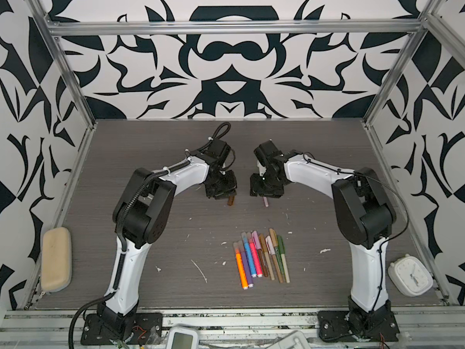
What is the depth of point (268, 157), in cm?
82.3
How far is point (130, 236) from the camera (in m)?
0.588
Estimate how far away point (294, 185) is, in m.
1.032
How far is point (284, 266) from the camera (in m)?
0.849
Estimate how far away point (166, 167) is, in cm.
61.6
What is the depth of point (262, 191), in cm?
90.2
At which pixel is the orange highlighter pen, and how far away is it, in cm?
(241, 269), 84.1 cm
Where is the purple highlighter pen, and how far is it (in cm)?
(247, 269), 84.0 cm
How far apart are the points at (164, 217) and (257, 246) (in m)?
0.400
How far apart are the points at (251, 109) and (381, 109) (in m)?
0.526
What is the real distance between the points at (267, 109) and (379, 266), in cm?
77.5
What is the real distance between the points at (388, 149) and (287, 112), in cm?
41.6
